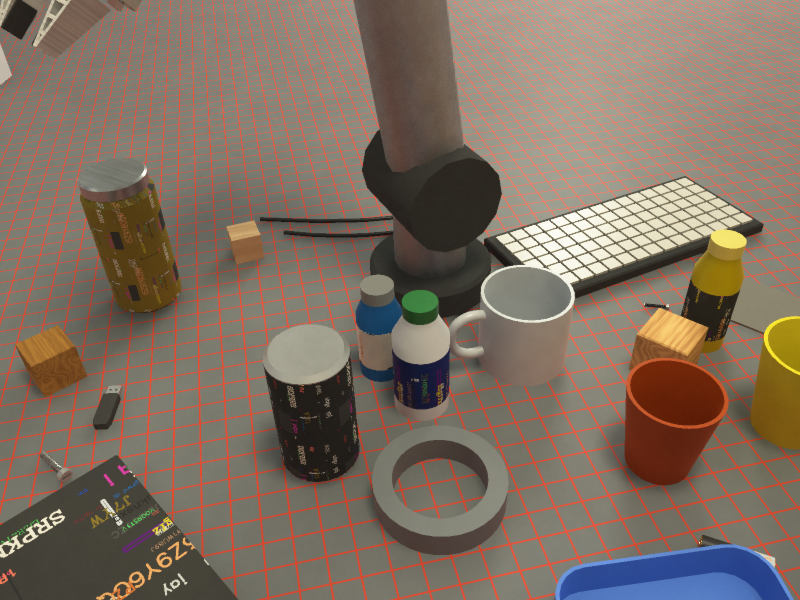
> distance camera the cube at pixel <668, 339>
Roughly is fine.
0.67 m, roughly.
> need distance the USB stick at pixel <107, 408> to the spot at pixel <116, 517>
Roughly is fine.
Estimated: 0.13 m.
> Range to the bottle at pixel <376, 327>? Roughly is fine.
The depth is 0.66 m.
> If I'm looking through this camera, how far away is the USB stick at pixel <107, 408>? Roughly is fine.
Its depth is about 0.67 m.
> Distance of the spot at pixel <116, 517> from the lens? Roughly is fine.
Its depth is about 0.57 m.
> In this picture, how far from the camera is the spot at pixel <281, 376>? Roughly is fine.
Looks like 0.54 m.
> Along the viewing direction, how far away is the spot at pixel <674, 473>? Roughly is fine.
Close to 0.59 m.
